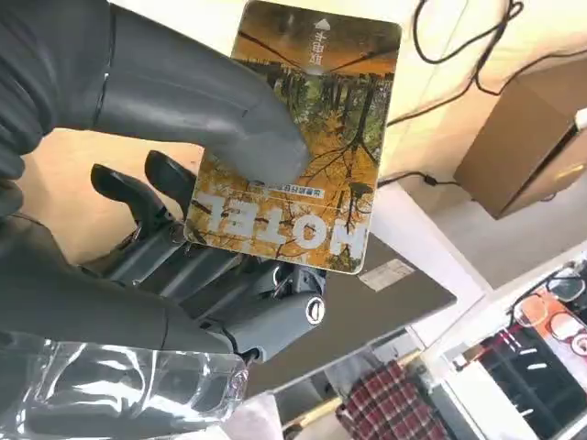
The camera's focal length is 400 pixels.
Input: Answer this for the image: the hotel card at pixel [333, 138] closer to the camera than point [405, 394]? Return a boolean.
Output: True
Input: please estimate depth for point [544, 181]
Measure in mm. Answer in a sentence.
Output: That's 641 millimeters.
Input: Can you tell how far point [320, 196] is from the camera (mm)? Answer in a sentence.
Output: Its depth is about 120 millimeters.
Input: How far is point [299, 236] from where the picture was taken (mm)? Tell me briefly.
Output: Estimated at 120 millimeters.
Input: From point [320, 196], how far is the hotel card at pixel [333, 138] (mm)? Tell me briefly.
Output: Close to 18 millimeters.
